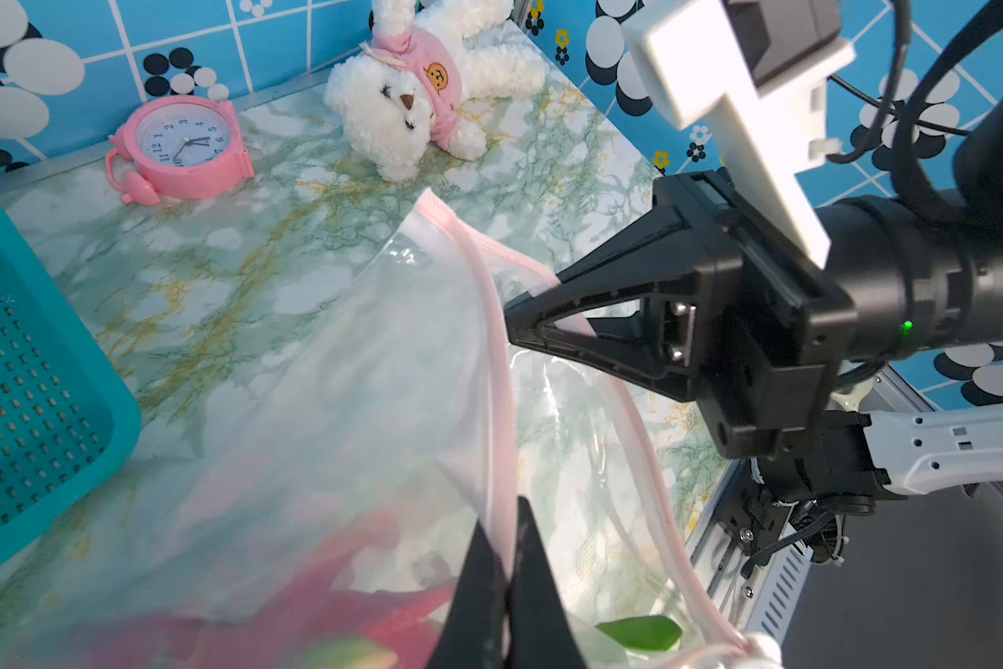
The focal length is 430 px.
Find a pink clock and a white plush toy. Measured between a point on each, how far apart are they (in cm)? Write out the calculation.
Pink clock: at (182, 142), depth ~ 46.4 cm
White plush toy: at (398, 88), depth ~ 49.2 cm
Gap across the image ~ 23.9 cm
Depth gap = 49.2 - 46.4 = 2.8 cm
Total distance = sqrt(gap across the image**2 + depth gap**2) = sqrt(23.9**2 + 2.8**2) = 24.1 cm
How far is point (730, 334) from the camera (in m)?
0.15
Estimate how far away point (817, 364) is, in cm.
12.8
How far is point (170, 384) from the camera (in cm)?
38.9
